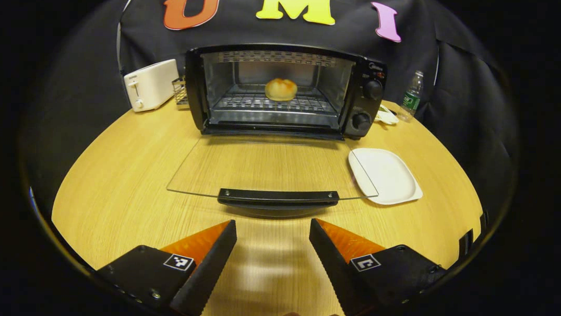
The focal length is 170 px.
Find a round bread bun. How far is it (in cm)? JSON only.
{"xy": [281, 89], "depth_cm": 31.0}
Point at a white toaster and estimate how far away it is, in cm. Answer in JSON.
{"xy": [151, 83], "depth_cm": 34.6}
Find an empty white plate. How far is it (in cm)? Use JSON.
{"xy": [385, 175], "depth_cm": 24.5}
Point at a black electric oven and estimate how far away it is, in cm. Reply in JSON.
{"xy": [369, 102], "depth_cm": 24.5}
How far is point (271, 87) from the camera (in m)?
0.316
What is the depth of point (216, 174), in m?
0.242
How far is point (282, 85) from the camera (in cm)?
30.8
